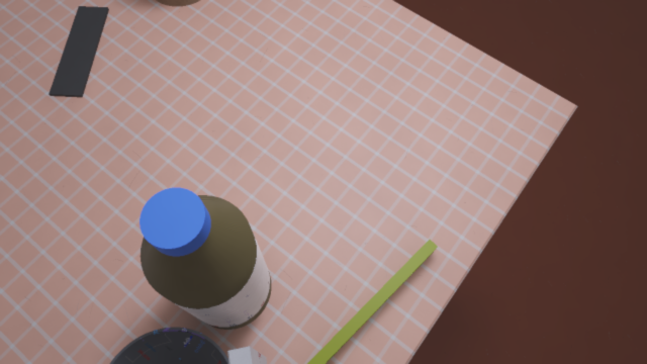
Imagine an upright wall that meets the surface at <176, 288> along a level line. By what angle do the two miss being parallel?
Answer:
30°
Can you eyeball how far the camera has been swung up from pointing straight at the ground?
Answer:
24°
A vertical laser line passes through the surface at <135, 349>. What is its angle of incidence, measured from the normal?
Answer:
61°
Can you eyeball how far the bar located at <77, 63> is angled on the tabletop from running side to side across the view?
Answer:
87°
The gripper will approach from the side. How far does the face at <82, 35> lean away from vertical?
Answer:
90°
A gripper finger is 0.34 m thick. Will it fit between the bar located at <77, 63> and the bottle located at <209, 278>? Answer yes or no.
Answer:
no
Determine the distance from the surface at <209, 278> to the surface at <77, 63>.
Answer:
0.31 m
